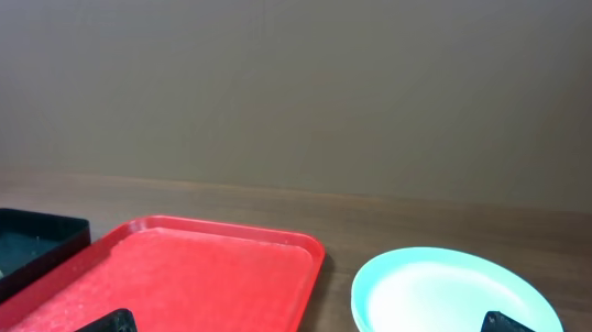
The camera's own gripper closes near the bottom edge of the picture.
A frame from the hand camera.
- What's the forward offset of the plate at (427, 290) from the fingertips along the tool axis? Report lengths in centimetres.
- 23.3 cm
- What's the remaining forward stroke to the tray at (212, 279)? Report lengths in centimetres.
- 26.0 cm
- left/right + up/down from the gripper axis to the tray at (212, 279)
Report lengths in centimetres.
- 11.1 cm to the left, then 18.6 cm down
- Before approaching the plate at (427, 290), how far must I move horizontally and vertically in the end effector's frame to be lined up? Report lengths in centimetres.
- 12.6 cm to the right, then 17.8 cm down
